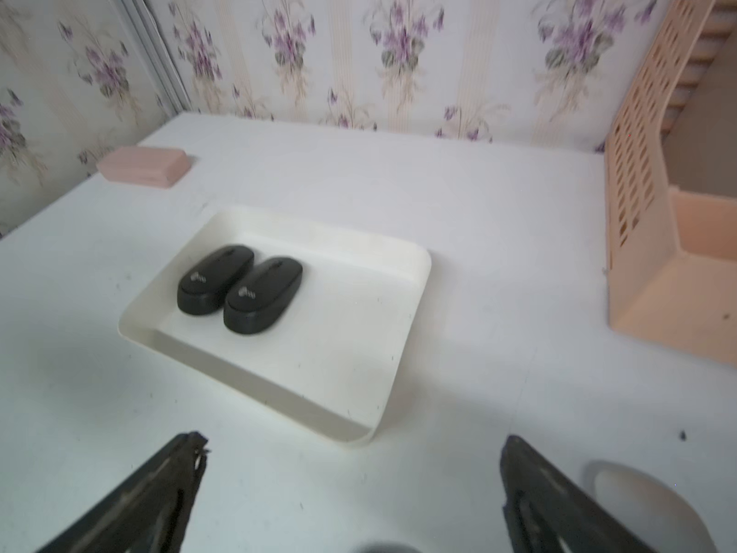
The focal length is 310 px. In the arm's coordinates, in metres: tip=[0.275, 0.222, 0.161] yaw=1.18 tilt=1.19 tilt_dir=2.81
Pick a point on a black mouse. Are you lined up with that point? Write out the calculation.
Black mouse: pixel (260, 296)
Going straight down, the gripper lands at: (375, 516)
Gap right in the picture: about -0.102 m
Gap up in the picture: about 0.164 m
Picture right, in the arm's axes = (cos(yaw), sin(yaw)) = (cos(1.18), sin(1.18)) = (0.381, 0.925)
Picture up, in the arm's axes = (-sin(yaw), cos(yaw)) = (-0.925, 0.381)
Move = gap right * picture right + gap up * picture up = -0.102 * (0.381, 0.925) + 0.164 * (-0.925, 0.381) = (-0.191, -0.032) m
Goal = tip + move = (0.275, 0.222) + (-0.191, -0.032) = (0.084, 0.190) m
Length of the move = sqrt((-0.191)^2 + (-0.032)^2) = 0.194 m
Lined up (within 0.02 m)? 0.194 >= 0.02, so no
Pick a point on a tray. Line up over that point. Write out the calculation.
Tray: pixel (318, 367)
Going straight down, the gripper lands at: (375, 516)
Gap right in the picture: about -0.045 m
Gap up in the picture: about 0.105 m
Picture right, in the arm's axes = (cos(yaw), sin(yaw)) = (cos(1.18), sin(1.18)) = (0.381, 0.925)
Picture up, in the arm's axes = (-sin(yaw), cos(yaw)) = (-0.925, 0.381)
Move = gap right * picture right + gap up * picture up = -0.045 * (0.381, 0.925) + 0.105 * (-0.925, 0.381) = (-0.114, -0.002) m
Goal = tip + move = (0.275, 0.222) + (-0.114, -0.002) = (0.161, 0.220) m
Length of the move = sqrt((-0.114)^2 + (-0.002)^2) = 0.114 m
Already lined up (within 0.02 m)? 0.114 >= 0.02, so no
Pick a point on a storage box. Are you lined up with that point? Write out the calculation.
Storage box: pixel (674, 248)
Going straight down, the gripper lands at: (375, 516)
Gap right in the picture: about 0.209 m
Gap up in the picture: about 0.123 m
Picture right, in the arm's axes = (cos(yaw), sin(yaw)) = (cos(1.18), sin(1.18)) = (0.381, 0.925)
Picture up, in the arm's axes = (-sin(yaw), cos(yaw)) = (-0.925, 0.381)
Move = gap right * picture right + gap up * picture up = 0.209 * (0.381, 0.925) + 0.123 * (-0.925, 0.381) = (-0.034, 0.240) m
Goal = tip + move = (0.275, 0.222) + (-0.034, 0.240) = (0.241, 0.462) m
Length of the move = sqrt((-0.034)^2 + 0.240^2) = 0.242 m
Lined up (within 0.02 m)? 0.242 >= 0.02, so no
